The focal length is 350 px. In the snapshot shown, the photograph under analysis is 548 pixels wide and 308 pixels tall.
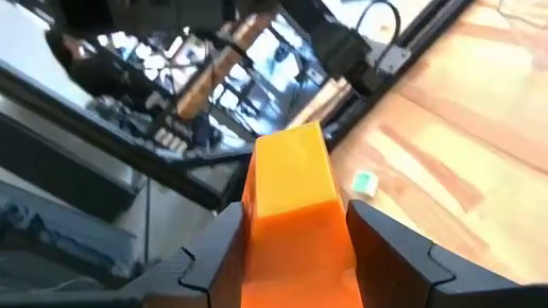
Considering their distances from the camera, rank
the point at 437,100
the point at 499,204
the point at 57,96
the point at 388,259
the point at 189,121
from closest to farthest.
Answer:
the point at 388,259 < the point at 499,204 < the point at 57,96 < the point at 437,100 < the point at 189,121

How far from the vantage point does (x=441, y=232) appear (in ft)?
1.432

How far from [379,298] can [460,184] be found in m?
0.432

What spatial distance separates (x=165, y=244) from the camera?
2.943 metres

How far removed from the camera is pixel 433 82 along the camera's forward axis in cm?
58.2

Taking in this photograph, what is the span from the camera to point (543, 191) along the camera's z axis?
1.246 ft

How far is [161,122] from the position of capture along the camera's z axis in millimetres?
1779

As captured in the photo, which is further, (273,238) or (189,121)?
(189,121)

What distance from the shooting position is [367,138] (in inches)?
24.47

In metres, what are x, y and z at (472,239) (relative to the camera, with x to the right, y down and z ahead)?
(0.233, 0.101, 0.405)

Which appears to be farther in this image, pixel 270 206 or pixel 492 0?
pixel 492 0

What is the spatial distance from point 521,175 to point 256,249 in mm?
428

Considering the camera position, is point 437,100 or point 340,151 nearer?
point 437,100

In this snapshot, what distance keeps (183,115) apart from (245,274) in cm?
160.9

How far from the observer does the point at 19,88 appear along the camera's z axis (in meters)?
0.476

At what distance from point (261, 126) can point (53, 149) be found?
230.3 centimetres

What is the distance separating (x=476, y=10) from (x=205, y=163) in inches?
21.21

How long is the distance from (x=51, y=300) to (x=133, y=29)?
14.0 cm

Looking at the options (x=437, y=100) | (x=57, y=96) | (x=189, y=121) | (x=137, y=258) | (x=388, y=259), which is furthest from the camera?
(x=137, y=258)

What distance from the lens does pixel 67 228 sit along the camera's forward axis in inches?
118.55

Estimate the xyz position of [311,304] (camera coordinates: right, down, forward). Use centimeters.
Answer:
(1.2, 5.0, 11.3)

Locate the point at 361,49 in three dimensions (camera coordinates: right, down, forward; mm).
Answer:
(151, -180, 603)

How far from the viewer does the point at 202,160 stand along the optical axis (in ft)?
1.992
